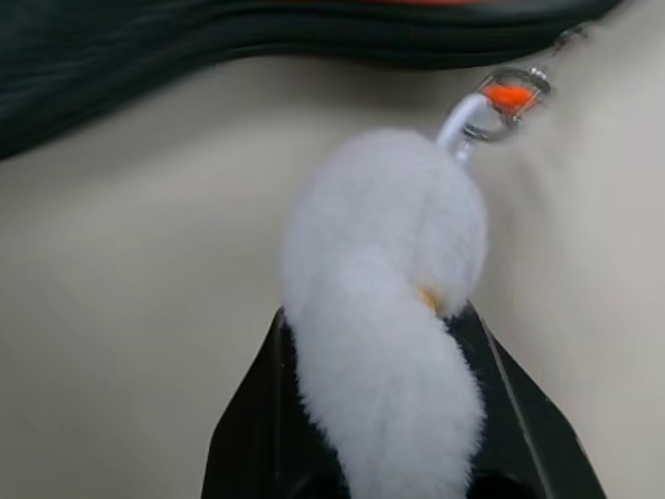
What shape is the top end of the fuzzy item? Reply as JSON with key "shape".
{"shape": "rounded"}
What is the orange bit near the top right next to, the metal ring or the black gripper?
the metal ring
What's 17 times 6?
102
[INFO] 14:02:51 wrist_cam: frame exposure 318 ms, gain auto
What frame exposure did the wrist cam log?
318 ms
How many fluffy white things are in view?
just one
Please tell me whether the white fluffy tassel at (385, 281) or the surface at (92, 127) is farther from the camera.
surface at (92, 127)
